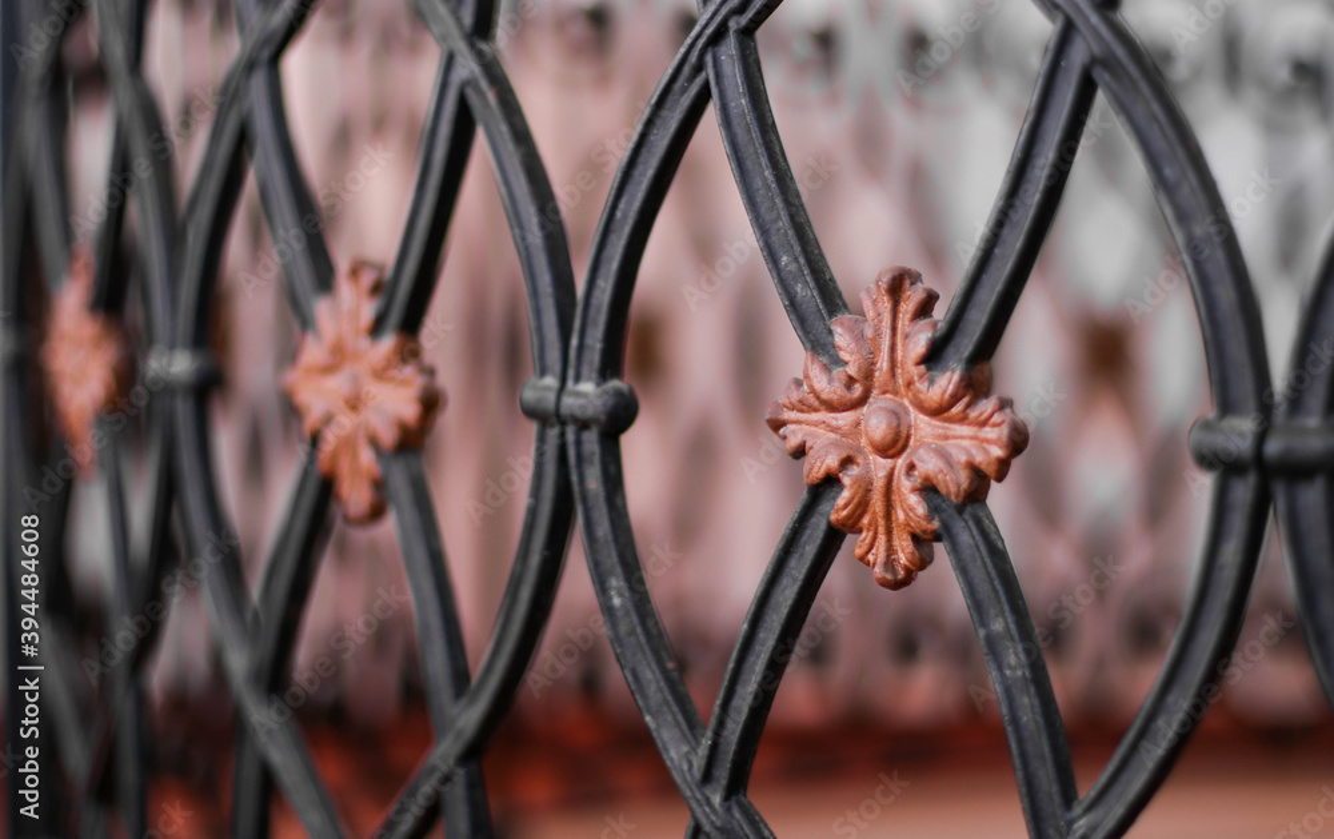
**Question:** How far apart are the rust-colored ornament at (895, 428) and the blurred floral ornament in background at (360, 392) in real space, point to point?
[A] 433 millimetres
[B] 258 millimetres
**Answer:** [B]

**Question:** What is the distance between the camera and the rust-colored ornament at (895, 428)?
[A] 943 millimetres
[B] 587 millimetres
[C] 365 millimetres
[D] 227 millimetres
**Answer:** [B]

**Question:** Tell me how far into the scene the blurred floral ornament in background at (360, 392) sits, measured from the camera.
[A] 742 millimetres
[B] 360 millimetres
**Answer:** [A]

